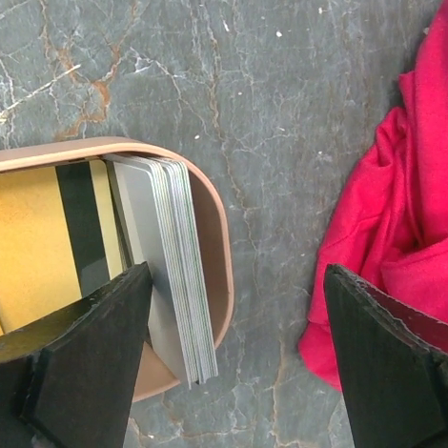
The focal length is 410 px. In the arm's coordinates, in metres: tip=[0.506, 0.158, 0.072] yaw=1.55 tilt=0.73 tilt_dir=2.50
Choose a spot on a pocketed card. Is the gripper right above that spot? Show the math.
Pocketed card: at (43, 235)
Where the gripper would land: (215, 251)
Gap right in the picture ≈ -0.060 m
Gap up in the picture ≈ 0.007 m
Picture right, in the arm's axes = (cos(yaw), sin(yaw)) = (cos(1.55), sin(1.55)) = (0.021, 1.000)
Picture up, in the arm's axes = (-sin(yaw), cos(yaw)) = (-1.000, 0.021)
Move = gap right * picture right + gap up * picture up = -0.060 * (0.021, 1.000) + 0.007 * (-1.000, 0.021) = (-0.008, -0.060) m
Target = tip + move = (0.506, 0.158) + (-0.008, -0.060) = (0.498, 0.098) m
Distance to move = sqrt((-0.008)^2 + (-0.060)^2) = 0.061 m
Lined up (within 0.02 m)? 0.061 >= 0.02, so no
